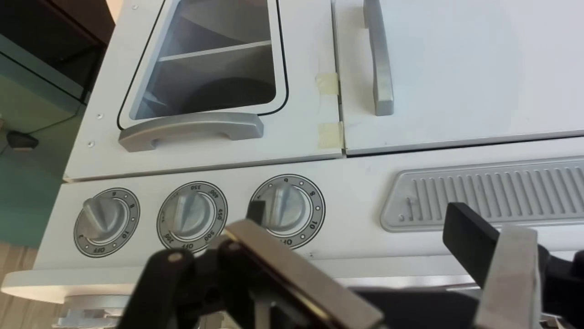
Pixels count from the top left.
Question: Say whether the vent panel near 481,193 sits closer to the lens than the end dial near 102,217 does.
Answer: yes

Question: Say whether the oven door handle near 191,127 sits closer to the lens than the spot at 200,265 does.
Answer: no

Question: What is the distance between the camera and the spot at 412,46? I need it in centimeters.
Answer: 27.6 centimeters

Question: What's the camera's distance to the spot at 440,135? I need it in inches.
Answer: 9.4 inches

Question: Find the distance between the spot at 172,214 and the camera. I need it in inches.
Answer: 9.7 inches

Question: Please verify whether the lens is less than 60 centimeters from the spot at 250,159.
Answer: yes

